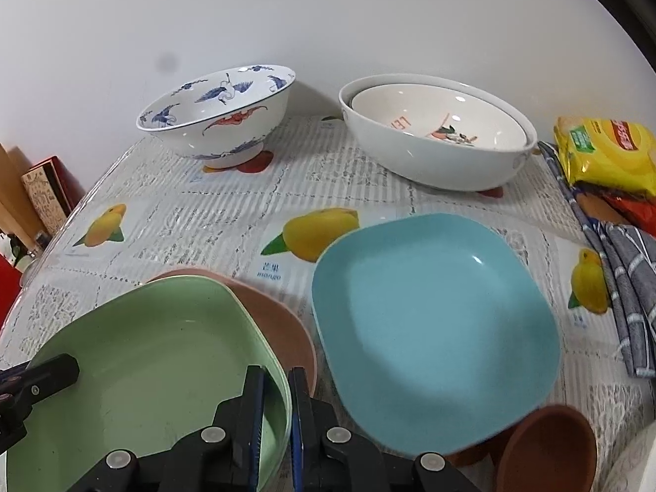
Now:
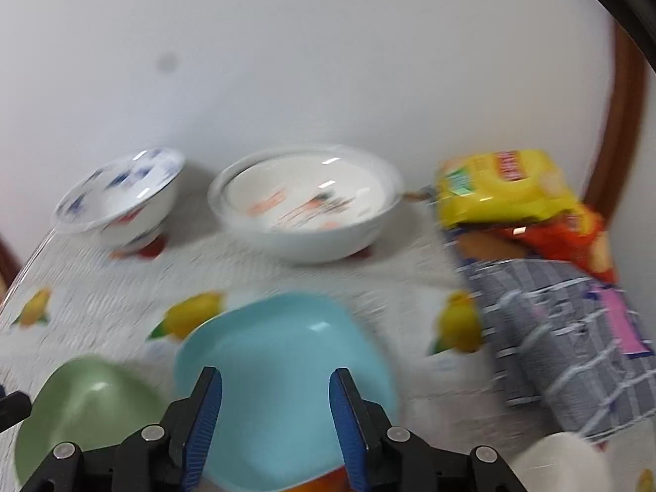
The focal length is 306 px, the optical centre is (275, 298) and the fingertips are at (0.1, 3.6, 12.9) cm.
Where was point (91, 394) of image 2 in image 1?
[182, 318]
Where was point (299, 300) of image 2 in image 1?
[454, 223]
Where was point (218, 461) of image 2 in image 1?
[361, 401]
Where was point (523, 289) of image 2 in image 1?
[644, 258]
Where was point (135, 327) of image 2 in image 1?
[242, 240]
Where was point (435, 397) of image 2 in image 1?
[576, 355]
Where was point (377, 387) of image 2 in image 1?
[540, 331]
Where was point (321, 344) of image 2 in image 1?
[478, 275]
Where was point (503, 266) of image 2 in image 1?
[624, 231]
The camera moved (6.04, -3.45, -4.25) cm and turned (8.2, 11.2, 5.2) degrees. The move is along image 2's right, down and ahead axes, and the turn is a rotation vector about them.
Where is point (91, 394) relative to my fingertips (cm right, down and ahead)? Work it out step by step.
Match in image 1: (182, 318)
Lens distortion: too large to triangulate
Depth by eye ≈ 21.6 cm
Right of the camera ≈ -15.7 cm
Down from the camera ≈ 8.1 cm
Offset = (right, down, depth) − fingertips = (-15.7, 8.1, 21.6) − (0.1, 3.6, 12.9) = (-15.8, 4.5, 8.7) cm
Would closing now pinch that exact spot? no
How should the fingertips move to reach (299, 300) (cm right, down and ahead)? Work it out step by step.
Match in image 1: (454, 223)
Lens distortion: too large to triangulate
Depth by eye ≈ 24.7 cm
Right of the camera = (x − centre x) × depth / focal length = (299 − 275) × 24.7 / 306 = 1.9 cm
Down from the camera = (y − centre y) × depth / focal length = (300 − 298) × 24.7 / 306 = 0.2 cm
Offset = (right, down, depth) − fingertips = (1.9, 0.2, 24.7) − (0.1, 3.6, 12.9) = (1.8, -3.4, 11.8) cm
Would closing now pinch that exact spot? no
